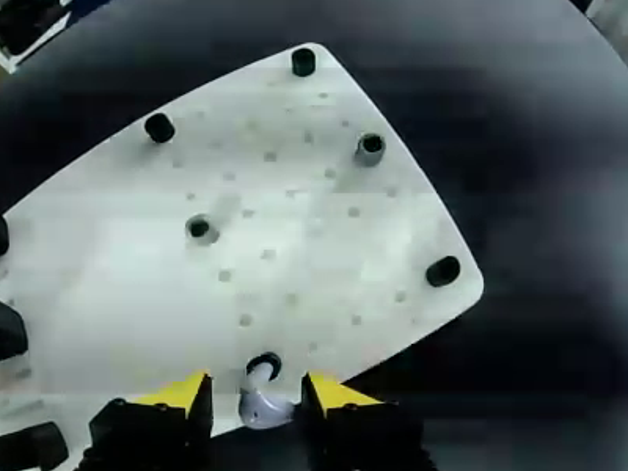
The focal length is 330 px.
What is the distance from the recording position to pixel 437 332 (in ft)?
0.435

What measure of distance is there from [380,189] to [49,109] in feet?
0.733

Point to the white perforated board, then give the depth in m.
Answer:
(256, 239), 0.136 m

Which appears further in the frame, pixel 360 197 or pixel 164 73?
pixel 164 73

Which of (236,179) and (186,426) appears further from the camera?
(236,179)

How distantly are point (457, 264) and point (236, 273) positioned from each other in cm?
8.9

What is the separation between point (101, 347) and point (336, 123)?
0.151 metres

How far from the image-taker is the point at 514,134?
6.42 inches

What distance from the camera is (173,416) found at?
0.071m

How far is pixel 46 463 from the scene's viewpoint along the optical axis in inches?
2.95

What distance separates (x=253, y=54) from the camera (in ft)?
0.567

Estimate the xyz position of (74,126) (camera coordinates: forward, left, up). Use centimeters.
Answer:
(16.0, 14.6, 7.2)

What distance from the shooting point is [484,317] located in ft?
0.442

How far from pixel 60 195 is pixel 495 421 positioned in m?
0.249

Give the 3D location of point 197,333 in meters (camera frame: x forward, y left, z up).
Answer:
(0.125, 0.047, -0.040)

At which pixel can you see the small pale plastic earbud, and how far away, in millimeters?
[258,404], 87 millimeters

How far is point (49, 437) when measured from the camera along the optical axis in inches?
3.50

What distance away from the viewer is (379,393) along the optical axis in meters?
0.125

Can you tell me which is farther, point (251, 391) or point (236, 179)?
point (236, 179)
